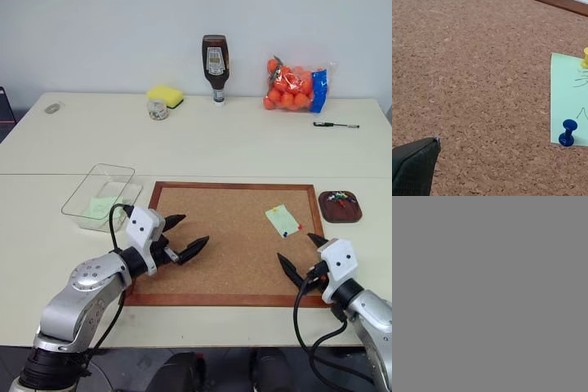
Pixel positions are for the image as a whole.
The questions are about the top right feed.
Question: What's the depth of the surface at (490, 37) in this frame? I need it in inches.
Answer: 8.8 in

Question: Tell which is farther away: the surface at (483, 19) or the surface at (568, 69).
Answer: the surface at (483, 19)

Question: Could you figure out which of the surface at (425, 76) and the surface at (570, 164) is farther away?
Answer: the surface at (425, 76)

